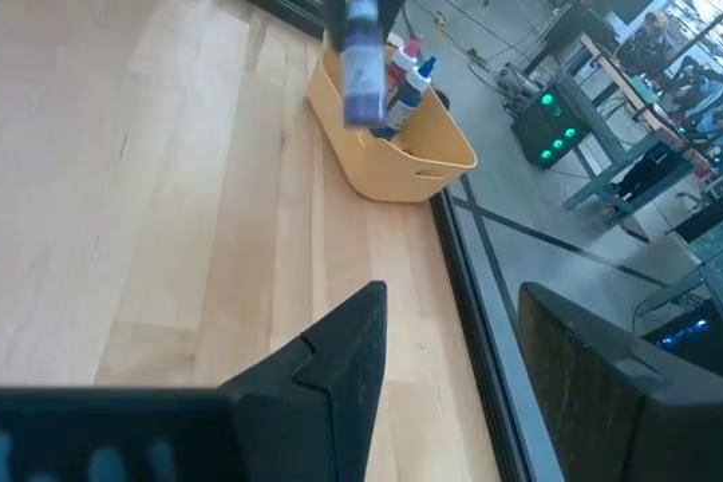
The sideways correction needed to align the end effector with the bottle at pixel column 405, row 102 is 1.6 cm to the left.
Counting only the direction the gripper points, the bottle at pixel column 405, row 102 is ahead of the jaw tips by 42.8 cm.
